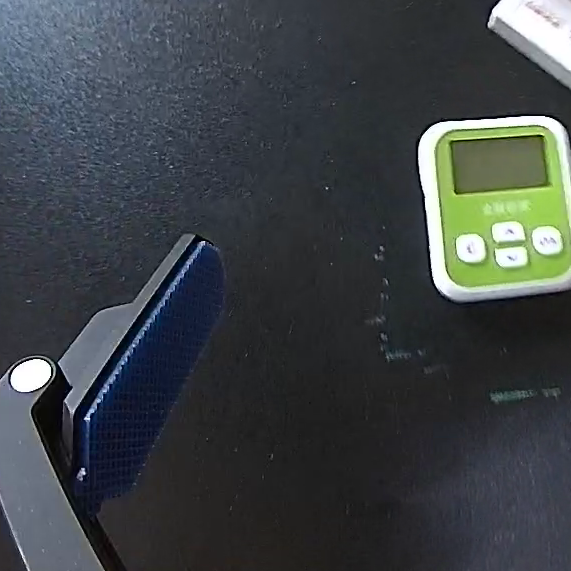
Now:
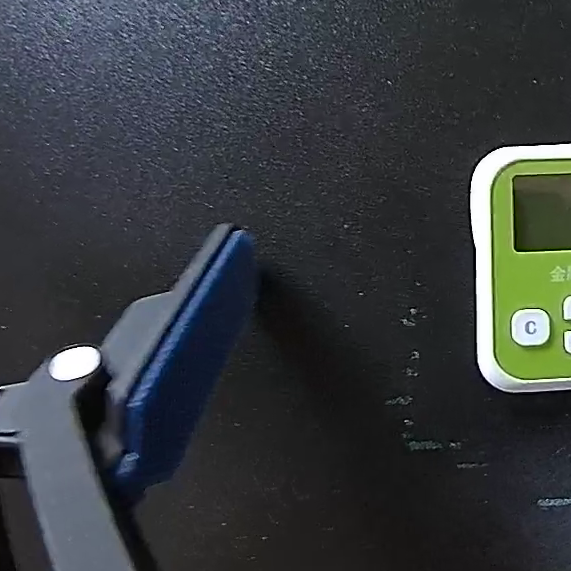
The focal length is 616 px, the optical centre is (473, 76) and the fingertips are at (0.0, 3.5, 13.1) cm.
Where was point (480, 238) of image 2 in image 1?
[428, 187]
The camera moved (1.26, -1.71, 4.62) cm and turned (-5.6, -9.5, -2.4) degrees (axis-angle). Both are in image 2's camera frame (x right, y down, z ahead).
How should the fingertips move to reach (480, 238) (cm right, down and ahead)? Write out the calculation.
In image 1: (428, 187)
Lens distortion: small
Without the rotation = (428, 187) rotated by (5.6, 9.5, 2.4) degrees = (527, 126)
Parallax in y = 126 - 238 = -112 px
Pixels from centre = 126 - 76 = 50 px
Depth = (focal length × move down - pixels from centre × move ahead) / parallax = (616 × (-1.71) - 50 × 4.62) / (-112) = (-1053.36 - 231) / (-112) = -1284.36 / (-112) = 11.5 cm
Right of the camera = (x - centre x) × depth / focal length = (480 - 473) × 11.5 / 616 = 0.1 cm
Down from the camera = (y - centre y) × depth / focal length = (238 - 76) × 11.5 / 616 = 3.0 cm
From the fingertips = (right, down, depth) - fingertips = (0.1, 3.0, 11.5) - (0.0, 3.5, 13.1) = (0.1, -0.5, -1.6) cm
Is that point where the fingertips would close? yes
